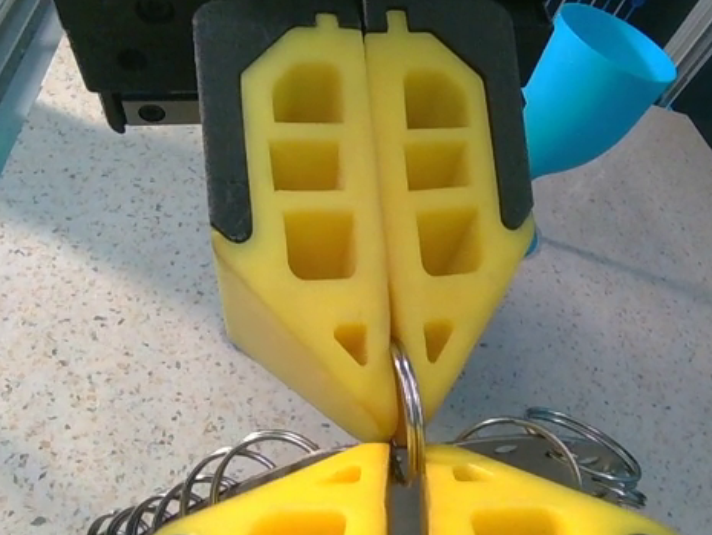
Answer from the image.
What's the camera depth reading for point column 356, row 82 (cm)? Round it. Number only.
9
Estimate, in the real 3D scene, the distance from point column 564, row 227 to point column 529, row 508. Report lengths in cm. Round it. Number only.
46
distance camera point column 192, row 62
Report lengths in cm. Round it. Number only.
12
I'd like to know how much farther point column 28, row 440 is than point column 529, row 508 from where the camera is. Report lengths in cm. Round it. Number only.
20
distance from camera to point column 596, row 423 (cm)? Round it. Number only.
37
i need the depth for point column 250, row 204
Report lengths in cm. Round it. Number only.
9
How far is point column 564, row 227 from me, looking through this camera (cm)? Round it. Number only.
50
